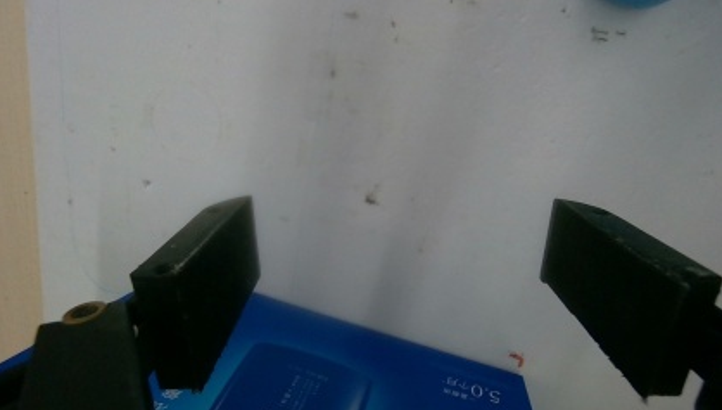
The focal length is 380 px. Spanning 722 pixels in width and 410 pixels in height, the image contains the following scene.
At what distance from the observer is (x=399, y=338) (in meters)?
0.24

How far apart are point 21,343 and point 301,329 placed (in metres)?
0.29

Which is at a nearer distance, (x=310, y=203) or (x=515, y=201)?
(x=515, y=201)

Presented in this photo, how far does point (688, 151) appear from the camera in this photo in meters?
0.19

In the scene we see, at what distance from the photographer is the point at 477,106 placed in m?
0.20

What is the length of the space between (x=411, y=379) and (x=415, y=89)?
160 mm

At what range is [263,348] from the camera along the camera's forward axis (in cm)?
20.3

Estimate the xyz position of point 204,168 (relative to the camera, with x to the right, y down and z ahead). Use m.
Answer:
(-0.102, -0.024, 0.244)

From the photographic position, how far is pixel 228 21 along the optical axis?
21.8 cm

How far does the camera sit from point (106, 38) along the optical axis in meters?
0.24

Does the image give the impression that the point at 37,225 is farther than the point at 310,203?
Yes

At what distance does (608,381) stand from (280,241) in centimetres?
22.0

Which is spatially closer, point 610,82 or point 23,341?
point 610,82

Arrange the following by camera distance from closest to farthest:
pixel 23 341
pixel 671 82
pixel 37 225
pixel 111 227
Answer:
1. pixel 671 82
2. pixel 111 227
3. pixel 37 225
4. pixel 23 341

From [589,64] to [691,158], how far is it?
0.07 meters

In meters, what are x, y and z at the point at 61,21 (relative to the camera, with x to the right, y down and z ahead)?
(-0.192, -0.117, 0.240)

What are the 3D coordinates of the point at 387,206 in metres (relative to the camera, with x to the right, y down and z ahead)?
(0.016, 0.001, 0.225)

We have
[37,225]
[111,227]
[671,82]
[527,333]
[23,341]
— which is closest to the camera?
[671,82]

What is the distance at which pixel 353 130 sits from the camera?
0.715ft

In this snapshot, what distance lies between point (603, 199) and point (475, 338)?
11.0cm

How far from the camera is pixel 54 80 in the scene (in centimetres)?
25.1

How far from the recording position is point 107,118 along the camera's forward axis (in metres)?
0.25

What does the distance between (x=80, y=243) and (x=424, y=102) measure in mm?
271
